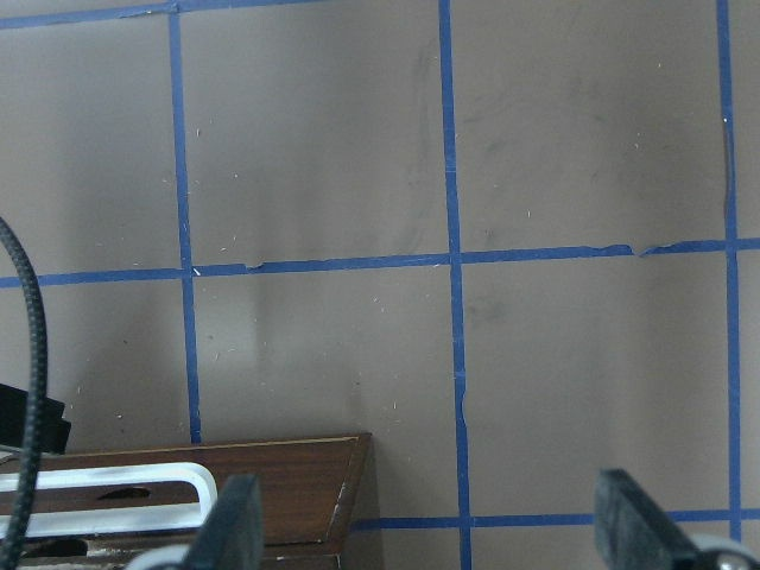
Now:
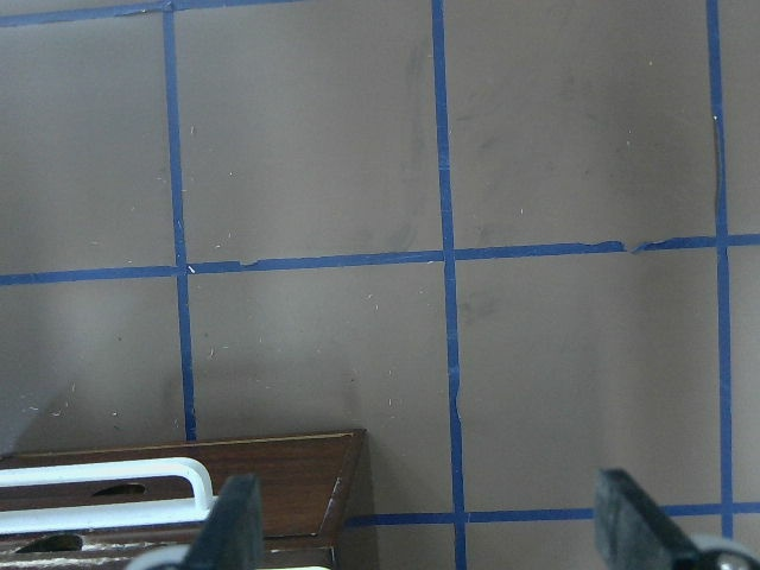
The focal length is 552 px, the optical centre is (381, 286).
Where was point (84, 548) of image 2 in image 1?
[90, 553]
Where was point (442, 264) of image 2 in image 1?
[448, 267]
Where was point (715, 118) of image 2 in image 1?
[725, 120]
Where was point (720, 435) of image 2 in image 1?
[728, 440]
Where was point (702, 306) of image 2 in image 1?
[711, 311]
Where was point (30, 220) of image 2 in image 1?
[36, 222]
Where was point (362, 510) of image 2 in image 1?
[368, 513]
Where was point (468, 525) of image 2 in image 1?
[474, 530]
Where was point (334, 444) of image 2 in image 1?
[339, 448]
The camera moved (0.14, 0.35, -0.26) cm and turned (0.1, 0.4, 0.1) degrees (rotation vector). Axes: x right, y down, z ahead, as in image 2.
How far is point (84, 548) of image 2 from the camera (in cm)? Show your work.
Match in image 1: (90, 553)
Lens distortion: small
With the camera's turn undone = (90, 553) rotated by (-0.1, -0.4, -0.1) degrees = (85, 556)
Parallax in y = 556 - 548 = 8 px, too small to triangulate
Depth ~ 32.0 cm
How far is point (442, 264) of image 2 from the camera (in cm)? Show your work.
Match in image 1: (448, 267)
Lens distortion: small
With the camera's turn undone = (448, 267) rotated by (-0.1, -0.4, -0.1) degrees = (444, 268)
Parallax in y = 268 - 264 = 4 px, too small to triangulate
Depth ~ 49.4 cm
